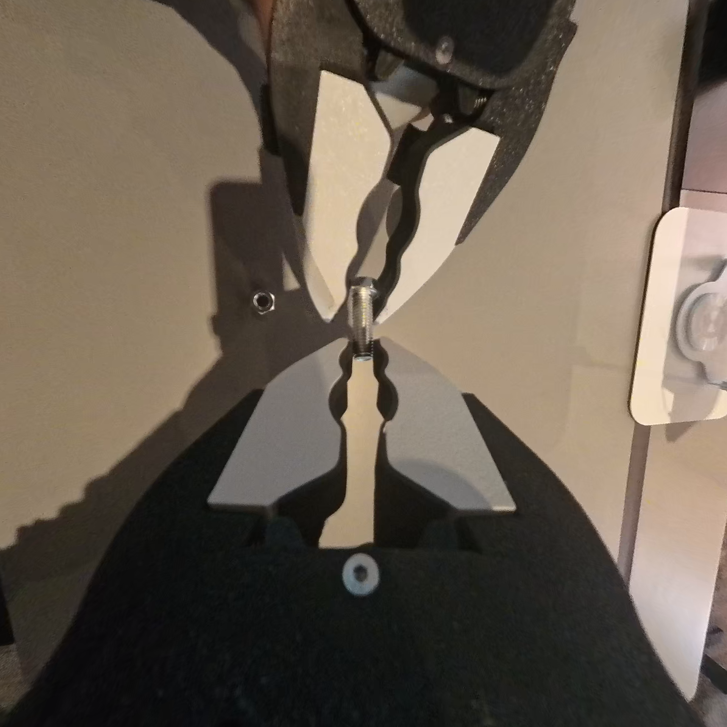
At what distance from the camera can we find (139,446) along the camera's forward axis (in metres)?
0.226

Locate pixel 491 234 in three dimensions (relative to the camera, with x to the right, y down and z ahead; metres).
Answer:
(0.112, -0.113, 0.266)

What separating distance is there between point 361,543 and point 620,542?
1.048 feet

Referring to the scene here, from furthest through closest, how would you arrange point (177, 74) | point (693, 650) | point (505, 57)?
point (693, 650) > point (177, 74) > point (505, 57)

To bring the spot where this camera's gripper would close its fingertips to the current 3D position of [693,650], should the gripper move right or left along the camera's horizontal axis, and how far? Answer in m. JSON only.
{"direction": "right", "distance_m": 0.466}

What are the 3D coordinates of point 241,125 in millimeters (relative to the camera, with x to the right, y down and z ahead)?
(-84, -165, 211)

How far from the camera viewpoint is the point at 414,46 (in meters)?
0.087

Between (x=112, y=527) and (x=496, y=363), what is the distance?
1.121ft

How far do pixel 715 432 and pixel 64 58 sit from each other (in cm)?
69.1

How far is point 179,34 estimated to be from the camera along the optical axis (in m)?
0.196

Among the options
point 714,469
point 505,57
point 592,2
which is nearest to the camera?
point 505,57

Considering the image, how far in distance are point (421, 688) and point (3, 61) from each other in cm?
33.8

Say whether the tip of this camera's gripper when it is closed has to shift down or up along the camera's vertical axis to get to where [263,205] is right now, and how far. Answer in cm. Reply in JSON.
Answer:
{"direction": "up", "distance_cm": 10.5}

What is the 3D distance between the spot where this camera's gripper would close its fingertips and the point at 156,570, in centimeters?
10.8

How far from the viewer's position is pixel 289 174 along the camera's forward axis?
10.2 centimetres

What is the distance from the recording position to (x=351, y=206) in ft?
0.375

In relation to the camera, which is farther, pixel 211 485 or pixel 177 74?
pixel 177 74

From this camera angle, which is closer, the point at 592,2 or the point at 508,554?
the point at 508,554

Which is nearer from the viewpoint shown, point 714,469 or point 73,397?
point 73,397

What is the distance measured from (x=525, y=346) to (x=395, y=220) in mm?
169

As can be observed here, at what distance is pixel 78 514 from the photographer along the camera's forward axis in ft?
0.730

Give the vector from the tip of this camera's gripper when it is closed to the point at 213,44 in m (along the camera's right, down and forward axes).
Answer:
(-0.099, -0.201, 0.057)

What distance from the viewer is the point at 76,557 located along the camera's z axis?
22.7 cm

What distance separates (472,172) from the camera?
0.385 ft

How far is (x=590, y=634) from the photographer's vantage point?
44 millimetres

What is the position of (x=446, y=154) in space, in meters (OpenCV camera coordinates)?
(0.030, -0.076, 0.111)

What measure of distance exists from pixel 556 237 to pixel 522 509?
301 mm
